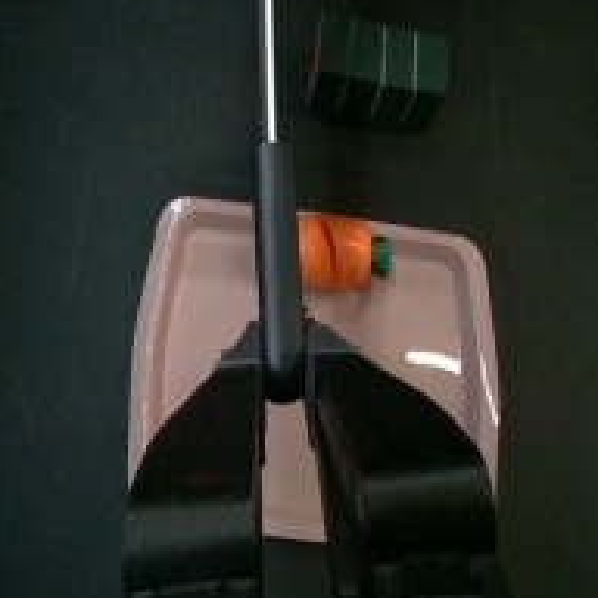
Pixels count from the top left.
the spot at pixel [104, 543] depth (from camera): 27.1 cm
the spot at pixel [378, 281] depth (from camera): 31.4 cm
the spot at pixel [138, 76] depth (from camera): 32.2 cm
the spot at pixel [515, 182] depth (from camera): 33.7 cm
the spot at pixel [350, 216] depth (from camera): 32.0 cm
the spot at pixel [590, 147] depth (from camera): 34.8 cm
